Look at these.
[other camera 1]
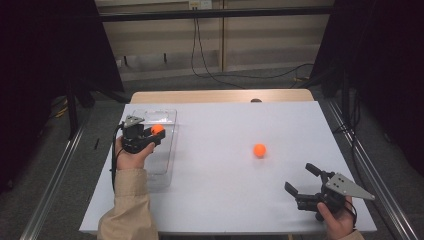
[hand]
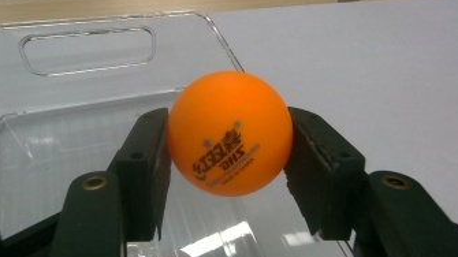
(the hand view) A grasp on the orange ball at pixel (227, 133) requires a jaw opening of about 3.3 cm.
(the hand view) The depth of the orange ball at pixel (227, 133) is 6.8 cm.
